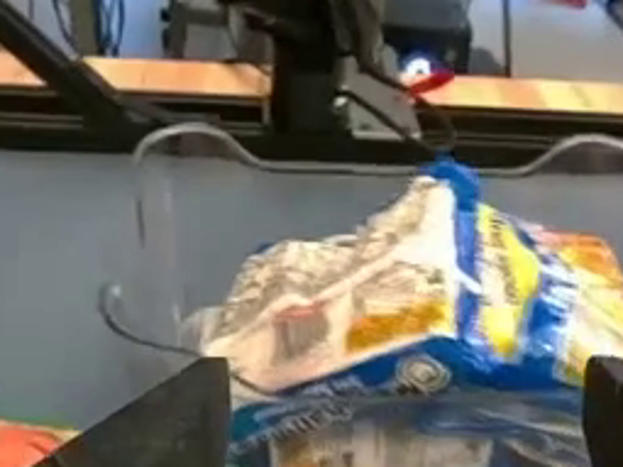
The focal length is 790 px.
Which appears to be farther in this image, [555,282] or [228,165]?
[228,165]

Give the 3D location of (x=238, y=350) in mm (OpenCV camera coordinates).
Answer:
(-29, 47, 319)

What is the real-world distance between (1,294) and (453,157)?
1.072 feet

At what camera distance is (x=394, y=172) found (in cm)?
59.3

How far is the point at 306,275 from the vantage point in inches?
13.19

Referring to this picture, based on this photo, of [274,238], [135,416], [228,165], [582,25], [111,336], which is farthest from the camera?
[582,25]

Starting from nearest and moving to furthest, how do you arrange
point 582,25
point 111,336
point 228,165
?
point 111,336
point 228,165
point 582,25

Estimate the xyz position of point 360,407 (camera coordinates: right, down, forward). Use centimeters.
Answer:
(1.8, 6.5, 29.4)

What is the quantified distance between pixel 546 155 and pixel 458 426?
0.322 meters

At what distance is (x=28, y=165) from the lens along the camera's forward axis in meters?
0.569

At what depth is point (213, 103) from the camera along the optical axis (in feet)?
2.053

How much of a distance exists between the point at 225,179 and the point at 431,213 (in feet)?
0.876

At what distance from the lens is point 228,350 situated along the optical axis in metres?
0.322

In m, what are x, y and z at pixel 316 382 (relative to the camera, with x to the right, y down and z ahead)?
(0.002, 0.054, 0.290)

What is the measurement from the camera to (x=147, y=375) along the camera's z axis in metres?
0.394

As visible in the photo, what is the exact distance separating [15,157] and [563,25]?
337.2cm

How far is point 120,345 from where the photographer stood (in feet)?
1.357

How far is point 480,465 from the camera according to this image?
0.324 m

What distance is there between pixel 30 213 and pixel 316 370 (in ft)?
0.963

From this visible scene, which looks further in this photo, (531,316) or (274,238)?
(274,238)

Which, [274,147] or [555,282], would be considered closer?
[555,282]

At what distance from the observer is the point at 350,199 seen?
55.6 cm
